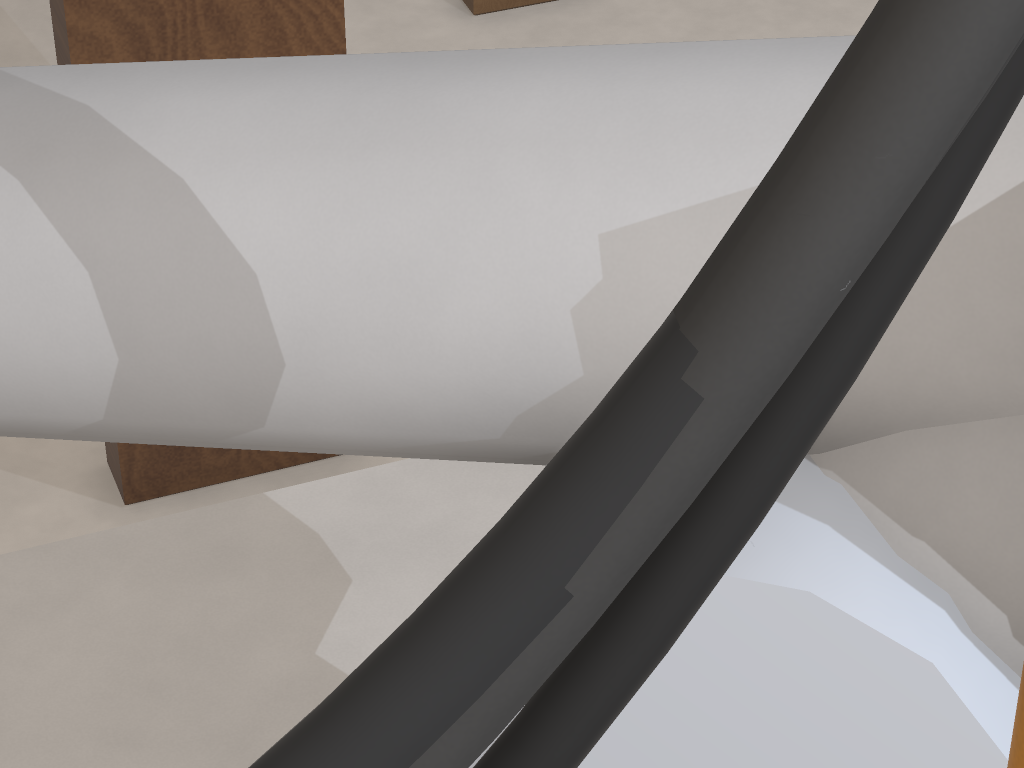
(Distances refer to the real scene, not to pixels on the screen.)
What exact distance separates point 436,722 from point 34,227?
0.247 metres

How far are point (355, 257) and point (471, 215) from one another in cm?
2.4

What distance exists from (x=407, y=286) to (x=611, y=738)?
0.087 m

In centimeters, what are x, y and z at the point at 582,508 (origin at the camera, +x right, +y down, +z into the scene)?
(0.7, 1.3, 25.8)

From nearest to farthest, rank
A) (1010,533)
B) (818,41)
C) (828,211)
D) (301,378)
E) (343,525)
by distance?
(828,211) → (1010,533) → (818,41) → (301,378) → (343,525)

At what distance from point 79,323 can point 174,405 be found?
24 millimetres

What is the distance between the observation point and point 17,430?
530mm

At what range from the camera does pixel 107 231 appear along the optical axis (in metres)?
0.481

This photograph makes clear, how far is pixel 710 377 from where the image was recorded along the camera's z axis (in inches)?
9.93

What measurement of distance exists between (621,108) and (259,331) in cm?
8.1

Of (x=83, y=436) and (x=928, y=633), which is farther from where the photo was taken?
(x=83, y=436)

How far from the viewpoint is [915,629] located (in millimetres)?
409

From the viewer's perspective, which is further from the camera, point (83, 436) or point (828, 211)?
point (83, 436)

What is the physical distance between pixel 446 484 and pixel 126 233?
279mm

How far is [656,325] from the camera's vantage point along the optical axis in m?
0.427

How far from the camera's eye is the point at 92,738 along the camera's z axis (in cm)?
66.2

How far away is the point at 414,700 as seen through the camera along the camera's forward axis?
265mm

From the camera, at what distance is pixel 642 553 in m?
0.262

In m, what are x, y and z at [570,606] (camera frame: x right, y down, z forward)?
(0.006, 0.023, 0.262)

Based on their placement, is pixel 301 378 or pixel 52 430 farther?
pixel 52 430

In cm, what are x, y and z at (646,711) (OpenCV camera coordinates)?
(2.3, 5.5, 43.0)

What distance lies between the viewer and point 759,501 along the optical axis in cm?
26.6

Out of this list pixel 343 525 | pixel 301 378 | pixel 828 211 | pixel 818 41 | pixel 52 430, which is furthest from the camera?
pixel 343 525
